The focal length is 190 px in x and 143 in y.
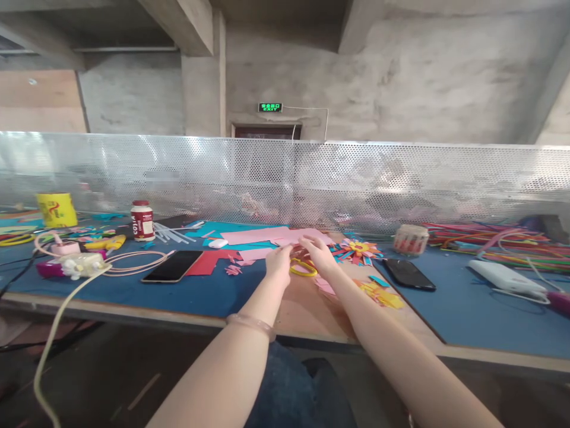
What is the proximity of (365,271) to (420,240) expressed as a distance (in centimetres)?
25.9

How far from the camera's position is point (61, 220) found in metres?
0.676

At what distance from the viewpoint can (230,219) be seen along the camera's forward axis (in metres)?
0.906

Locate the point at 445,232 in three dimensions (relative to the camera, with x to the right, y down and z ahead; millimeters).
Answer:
(617, 96, 761)

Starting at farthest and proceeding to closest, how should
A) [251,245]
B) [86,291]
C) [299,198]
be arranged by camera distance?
[299,198]
[251,245]
[86,291]

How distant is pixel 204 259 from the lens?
476mm

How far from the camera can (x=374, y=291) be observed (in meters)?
0.399

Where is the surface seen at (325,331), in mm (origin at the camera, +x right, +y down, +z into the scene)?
(60, 234, 284)

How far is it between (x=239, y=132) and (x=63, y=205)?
252.9cm

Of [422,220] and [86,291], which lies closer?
[86,291]

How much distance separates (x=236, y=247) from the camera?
58.6cm

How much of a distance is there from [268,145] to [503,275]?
86.4 centimetres

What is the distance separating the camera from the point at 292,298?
0.351 metres

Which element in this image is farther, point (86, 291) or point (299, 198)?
point (299, 198)

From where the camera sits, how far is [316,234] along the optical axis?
2.440 ft

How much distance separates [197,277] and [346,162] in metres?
0.736

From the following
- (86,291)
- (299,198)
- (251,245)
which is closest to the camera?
(86,291)

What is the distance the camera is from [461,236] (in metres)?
0.736

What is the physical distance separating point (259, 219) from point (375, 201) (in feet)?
1.716

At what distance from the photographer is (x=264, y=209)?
0.871m

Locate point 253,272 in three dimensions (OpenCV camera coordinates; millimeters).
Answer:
(-76, 182, 436)

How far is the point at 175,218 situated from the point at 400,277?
36.90 inches

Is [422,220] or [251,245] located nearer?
[251,245]
